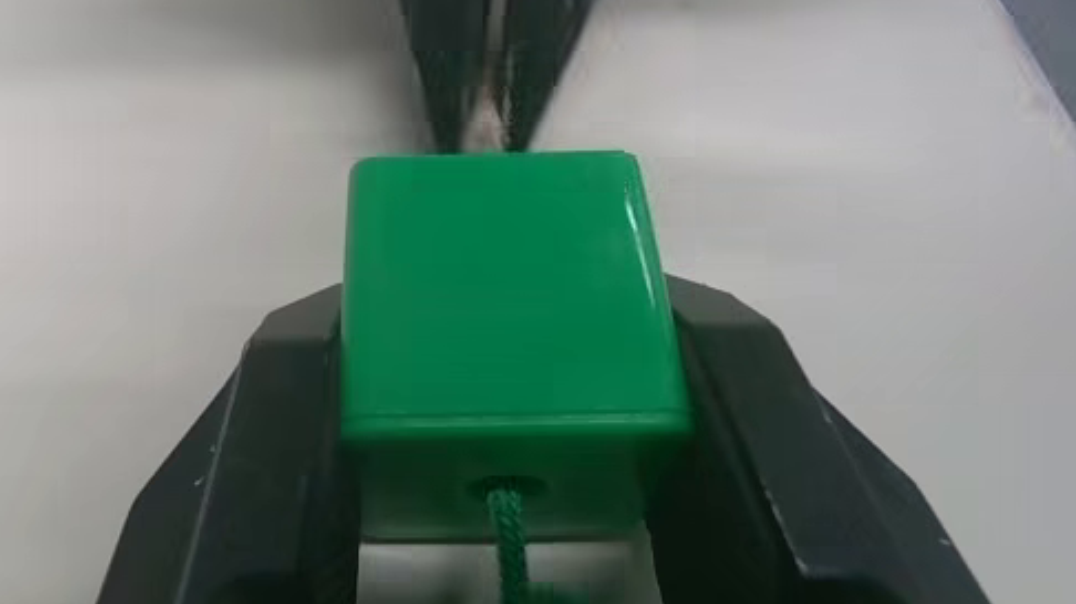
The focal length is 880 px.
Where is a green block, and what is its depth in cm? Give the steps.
Pixel: (508, 315)
Opposite edges: (341, 350), (675, 342)
Size in pixels = sqrt((675 - 341)^2 + (350 - 342)^2) = 334 px
True size: about 2.8 cm
Depth = focal length * true size / size in pixels = 880 * 2.8 / 334 = 7.4 cm
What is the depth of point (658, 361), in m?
0.071
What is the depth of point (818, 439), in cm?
6.3
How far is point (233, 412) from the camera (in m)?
0.067
